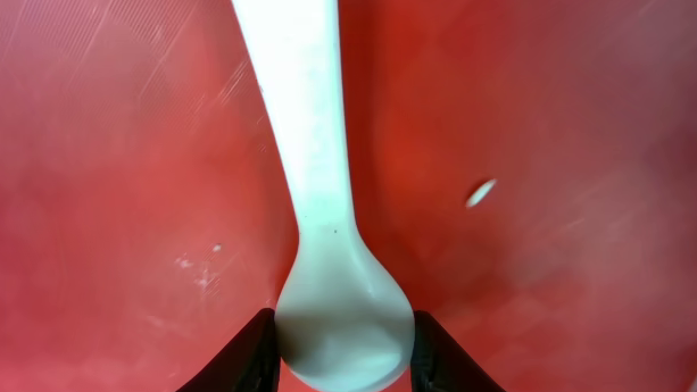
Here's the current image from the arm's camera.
Depth-wise, the spot at x=520, y=360 exceeds the spot at x=223, y=357 by 4.2 cm.
The camera sees the spot at x=247, y=373 at a depth of 6.5 cm.
The depth of the spot at x=182, y=65 is 7.5 cm.
